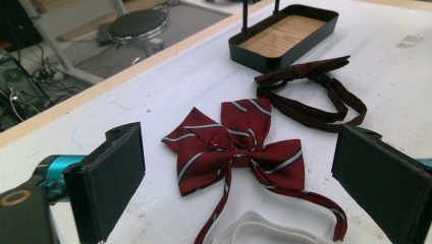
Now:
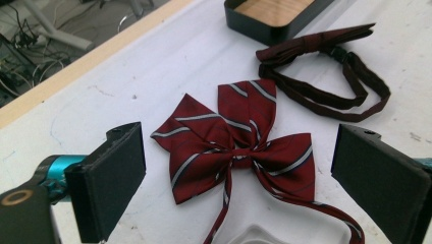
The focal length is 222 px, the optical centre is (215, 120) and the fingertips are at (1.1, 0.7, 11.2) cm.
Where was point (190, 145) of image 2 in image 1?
[195, 146]
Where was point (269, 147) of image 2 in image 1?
[264, 149]
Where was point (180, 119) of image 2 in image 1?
[188, 127]
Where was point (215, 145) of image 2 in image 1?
[217, 146]
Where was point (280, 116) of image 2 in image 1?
[274, 127]
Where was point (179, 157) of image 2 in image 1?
[186, 156]
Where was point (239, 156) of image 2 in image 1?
[238, 154]
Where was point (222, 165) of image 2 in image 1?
[223, 162]
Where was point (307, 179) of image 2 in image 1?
[297, 176]
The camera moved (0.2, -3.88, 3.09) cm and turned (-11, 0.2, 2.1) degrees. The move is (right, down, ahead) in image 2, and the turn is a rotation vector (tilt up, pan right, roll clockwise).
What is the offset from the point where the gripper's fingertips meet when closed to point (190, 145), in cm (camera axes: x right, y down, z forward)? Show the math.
Same point in image 1: (195, 146)
Lens distortion: small
Without the rotation = (195, 146) rotated by (11, -0.2, -2.1) degrees = (194, 104)
Parallax in y = 104 - 145 = -41 px
Pixels from centre = 104 - 120 = -16 px
Depth = (focal length · move down - pixels from centre · move ahead) / parallax = (222 · (-3.88) - (-16) · 3.09) / (-41) = (-861.36 - (-49.44)) / (-41) = -811.92 / (-41) = 19.8 cm
Right of the camera = (x - centre x) · depth / focal length = (190 - 215) · 19.8 / 222 = -2.2 cm
Down from the camera = (y - centre y) · depth / focal length = (145 - 120) · 19.8 / 222 = 2.2 cm
From the fingertips = (right, down, depth) - fingertips = (-2.2, 2.2, 19.8) - (1.1, 0.7, 11.2) = (-3.3, 1.5, 8.6) cm
Between the fingers? no
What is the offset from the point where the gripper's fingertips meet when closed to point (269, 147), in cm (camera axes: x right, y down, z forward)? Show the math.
Same point in image 1: (264, 149)
Lens distortion: small
Without the rotation = (264, 149) rotated by (11, -0.2, -2.1) degrees = (263, 104)
Parallax in y = 104 - 147 = -43 px
Pixels from centre = 104 - 120 = -16 px
Depth = (focal length · move down - pixels from centre · move ahead) / parallax = (222 · (-3.88) - (-16) · 3.09) / (-43) = (-861.36 - (-49.44)) / (-43) = -811.92 / (-43) = 18.9 cm
Right of the camera = (x - centre x) · depth / focal length = (269 - 215) · 18.9 / 222 = 4.6 cm
Down from the camera = (y - centre y) · depth / focal length = (147 - 120) · 18.9 / 222 = 2.3 cm
From the fingertips = (right, down, depth) - fingertips = (4.6, 2.3, 18.9) - (1.1, 0.7, 11.2) = (3.5, 1.6, 7.7) cm
Between the fingers? no
